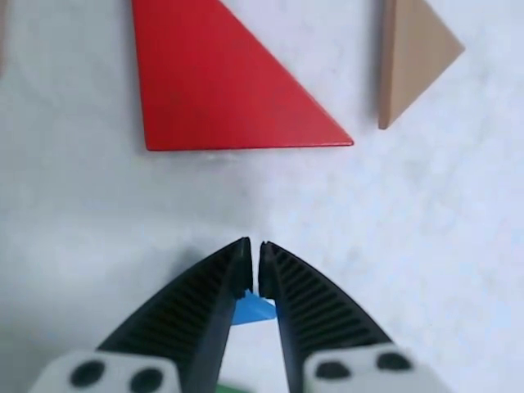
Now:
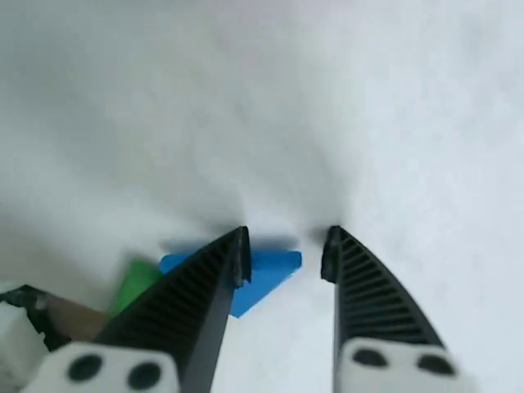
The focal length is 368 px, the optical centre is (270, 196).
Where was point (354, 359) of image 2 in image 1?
on the gripper
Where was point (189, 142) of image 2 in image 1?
hidden
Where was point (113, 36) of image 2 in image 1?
[169, 203]
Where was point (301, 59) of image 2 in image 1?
[307, 203]
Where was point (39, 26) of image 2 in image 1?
[111, 202]
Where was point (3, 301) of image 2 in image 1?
out of view
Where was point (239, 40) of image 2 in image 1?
[262, 196]
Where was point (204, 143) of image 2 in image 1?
hidden
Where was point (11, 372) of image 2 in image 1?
out of view
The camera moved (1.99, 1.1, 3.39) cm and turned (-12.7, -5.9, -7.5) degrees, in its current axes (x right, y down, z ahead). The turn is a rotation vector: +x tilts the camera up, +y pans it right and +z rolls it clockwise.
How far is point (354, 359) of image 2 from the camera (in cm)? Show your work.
Same point in image 1: it moves with the camera, so can't triangulate
Depth by eye ≈ 7.4 cm
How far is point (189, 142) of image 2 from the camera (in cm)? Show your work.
Same point in image 1: hidden, so can't triangulate
Depth by eye ≈ 10.5 cm
